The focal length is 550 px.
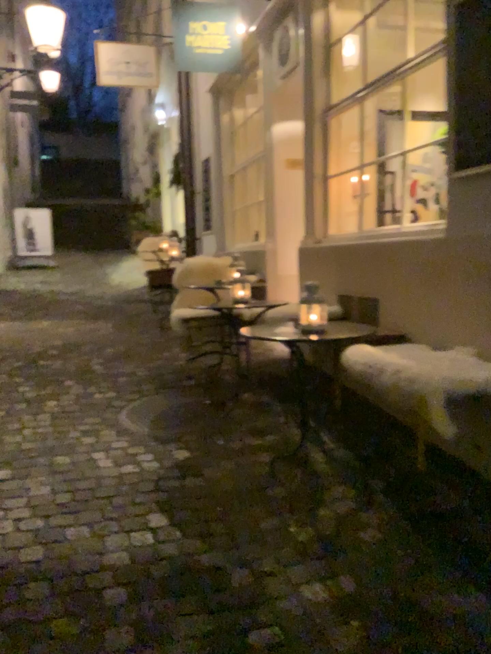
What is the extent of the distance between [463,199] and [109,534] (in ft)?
6.78

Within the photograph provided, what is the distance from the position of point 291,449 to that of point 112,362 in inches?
83.2

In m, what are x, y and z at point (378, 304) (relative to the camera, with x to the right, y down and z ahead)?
(0.80, -0.09, 3.29)

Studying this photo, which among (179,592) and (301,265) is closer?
(179,592)

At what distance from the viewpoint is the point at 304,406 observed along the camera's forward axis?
2447mm

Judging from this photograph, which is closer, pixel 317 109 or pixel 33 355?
pixel 317 109

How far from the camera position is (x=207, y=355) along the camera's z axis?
464 cm

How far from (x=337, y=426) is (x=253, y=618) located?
4.96 ft

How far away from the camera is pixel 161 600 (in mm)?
1804

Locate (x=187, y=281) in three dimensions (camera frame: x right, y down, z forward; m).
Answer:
(-0.47, -0.32, 4.50)

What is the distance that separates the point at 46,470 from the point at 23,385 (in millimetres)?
1316

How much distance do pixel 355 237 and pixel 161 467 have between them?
1.87 metres

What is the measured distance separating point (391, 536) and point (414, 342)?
3.63 ft

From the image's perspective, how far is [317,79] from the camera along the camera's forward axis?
4184mm

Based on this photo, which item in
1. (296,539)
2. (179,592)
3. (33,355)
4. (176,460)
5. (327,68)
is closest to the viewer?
(179,592)

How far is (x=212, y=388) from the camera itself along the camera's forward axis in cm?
387

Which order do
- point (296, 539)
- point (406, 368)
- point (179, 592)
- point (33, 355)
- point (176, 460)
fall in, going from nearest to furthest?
point (179, 592), point (296, 539), point (406, 368), point (176, 460), point (33, 355)

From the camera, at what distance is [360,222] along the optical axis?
154 inches

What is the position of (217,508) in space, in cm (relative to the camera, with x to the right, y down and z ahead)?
(-12, 82, 238)

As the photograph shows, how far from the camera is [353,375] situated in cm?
268

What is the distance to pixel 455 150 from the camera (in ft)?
8.17

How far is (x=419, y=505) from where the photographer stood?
7.60ft

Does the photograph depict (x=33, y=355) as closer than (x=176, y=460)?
No
